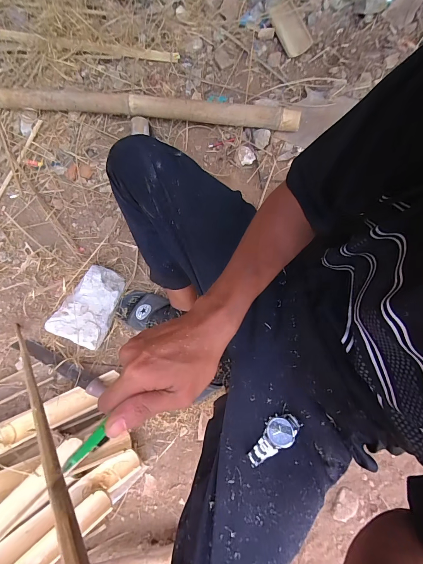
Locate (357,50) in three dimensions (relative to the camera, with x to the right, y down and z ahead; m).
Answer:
(0.473, -0.755, 0.904)

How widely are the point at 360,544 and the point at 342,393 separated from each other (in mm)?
153

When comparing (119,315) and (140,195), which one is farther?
(119,315)

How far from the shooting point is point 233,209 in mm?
463

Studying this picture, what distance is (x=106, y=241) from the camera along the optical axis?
826mm

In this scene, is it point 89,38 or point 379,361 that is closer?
point 379,361

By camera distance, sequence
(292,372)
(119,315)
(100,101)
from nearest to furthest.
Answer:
(292,372) < (119,315) < (100,101)

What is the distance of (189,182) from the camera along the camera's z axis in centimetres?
44.5

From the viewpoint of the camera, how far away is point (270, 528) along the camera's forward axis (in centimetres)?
39.0

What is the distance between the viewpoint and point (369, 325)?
0.29 metres

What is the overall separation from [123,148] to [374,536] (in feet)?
1.77

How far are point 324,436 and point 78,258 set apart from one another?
727 millimetres

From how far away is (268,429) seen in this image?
16.37 inches

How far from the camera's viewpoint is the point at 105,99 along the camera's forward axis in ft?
2.77

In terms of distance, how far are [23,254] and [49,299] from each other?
172 mm

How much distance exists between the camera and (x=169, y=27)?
945 millimetres

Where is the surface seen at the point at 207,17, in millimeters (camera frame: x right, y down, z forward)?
(-13, -909, 940)

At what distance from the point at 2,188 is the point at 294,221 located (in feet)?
3.17

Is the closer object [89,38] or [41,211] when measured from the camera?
[41,211]

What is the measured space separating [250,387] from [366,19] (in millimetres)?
1169

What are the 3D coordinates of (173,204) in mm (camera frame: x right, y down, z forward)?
(-60, -123, 440)

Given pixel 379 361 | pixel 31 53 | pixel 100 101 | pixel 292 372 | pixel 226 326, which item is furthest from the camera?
pixel 31 53

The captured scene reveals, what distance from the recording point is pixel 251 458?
0.41 metres
